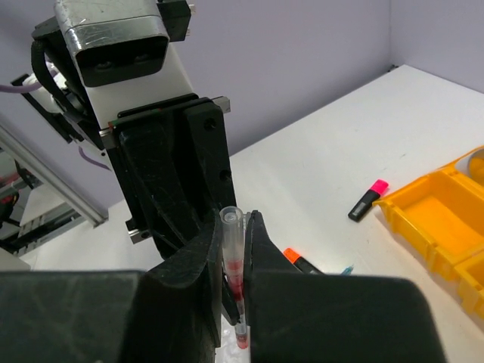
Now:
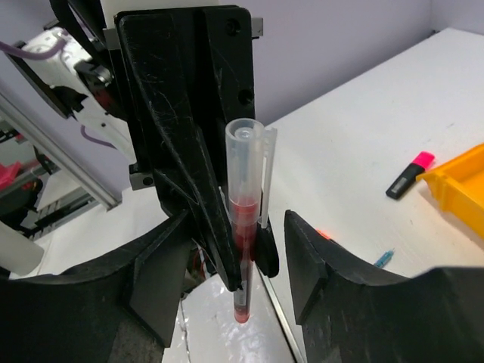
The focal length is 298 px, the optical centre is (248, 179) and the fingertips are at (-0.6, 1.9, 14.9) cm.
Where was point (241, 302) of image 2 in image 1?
[242, 331]
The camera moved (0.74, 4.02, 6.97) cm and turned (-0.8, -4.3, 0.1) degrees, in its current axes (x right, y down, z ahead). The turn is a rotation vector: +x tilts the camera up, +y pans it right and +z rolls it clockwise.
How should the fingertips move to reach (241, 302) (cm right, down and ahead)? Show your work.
Match in image 1: (242, 331)
Lens distortion: too large to triangulate
Depth by eye ≈ 15.3 cm
Right of the camera = (x − centre x) × depth / focal length = (241 − 248) × 15.3 / 298 = -0.4 cm
Down from the camera = (y − centre y) × depth / focal length = (302 − 179) × 15.3 / 298 = 6.3 cm
From the fingertips = (right, down, depth) − fingertips = (-0.4, 6.3, 15.3) − (-0.6, 1.9, 14.9) = (0.2, 4.4, 0.4) cm
Between the fingers? no
